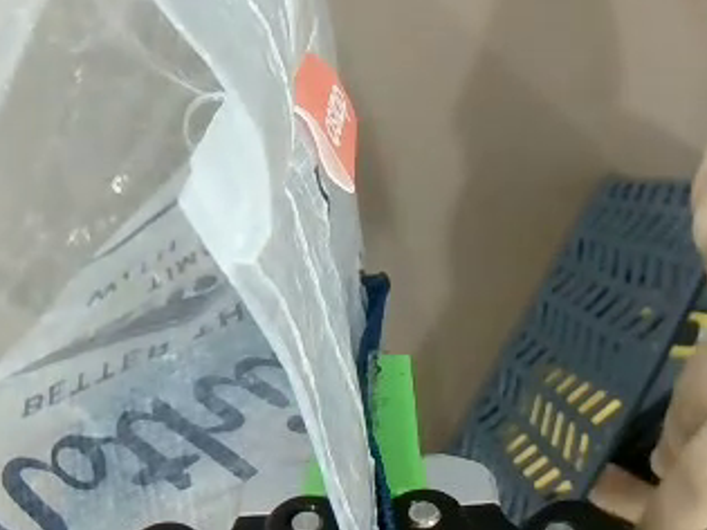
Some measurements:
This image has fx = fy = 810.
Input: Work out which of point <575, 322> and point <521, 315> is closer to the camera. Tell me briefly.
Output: Point <575, 322> is nearer.
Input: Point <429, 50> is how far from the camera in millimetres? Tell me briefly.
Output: I'd say 369 millimetres.
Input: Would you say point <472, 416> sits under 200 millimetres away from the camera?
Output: no
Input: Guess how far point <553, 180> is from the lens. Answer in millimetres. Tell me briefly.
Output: About 393 millimetres from the camera.
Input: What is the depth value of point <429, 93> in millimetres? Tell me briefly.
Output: Close to 372 millimetres.
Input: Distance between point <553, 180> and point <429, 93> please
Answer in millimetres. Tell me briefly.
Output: Looks like 77 millimetres.
